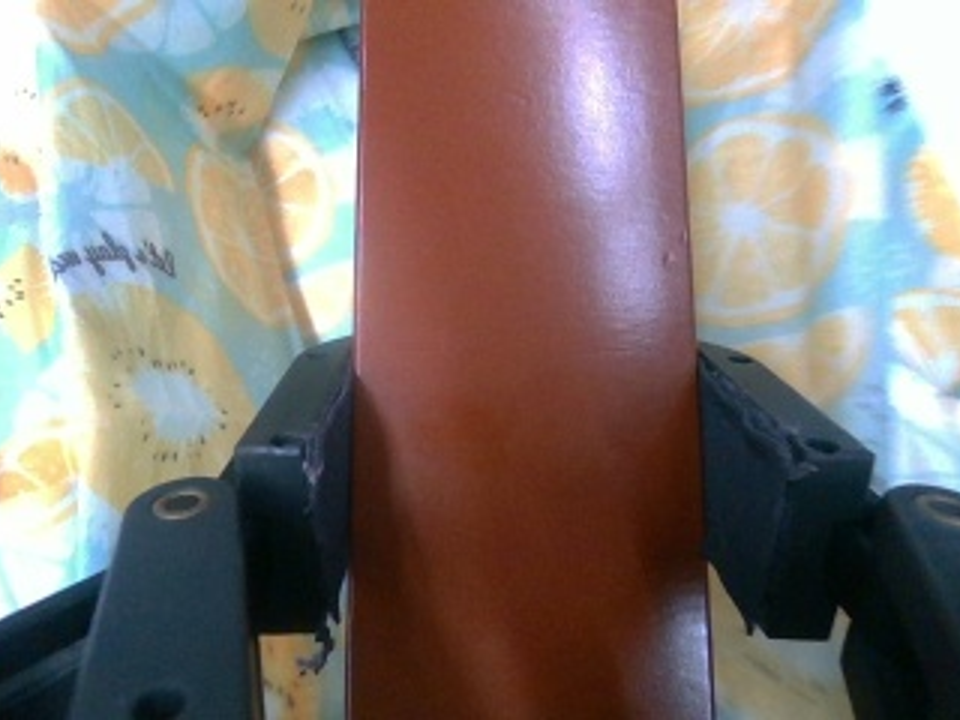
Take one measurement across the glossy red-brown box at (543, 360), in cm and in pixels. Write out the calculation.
True size: about 4.5 cm
Edges: (358, 360), (694, 360)
Apparent size = 694 - 358 = 336 px
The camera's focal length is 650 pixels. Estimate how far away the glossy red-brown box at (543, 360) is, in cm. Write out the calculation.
Distance from the camera = focal length * true size / apparent size = 650 * 4.5 / 336 = 8.7 cm
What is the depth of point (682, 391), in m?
0.087
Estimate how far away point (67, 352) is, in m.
0.113
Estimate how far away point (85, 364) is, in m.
0.112
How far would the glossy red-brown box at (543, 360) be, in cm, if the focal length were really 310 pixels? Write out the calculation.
Distance from the camera = focal length * true size / apparent size = 310 * 4.5 / 336 = 4.2 cm
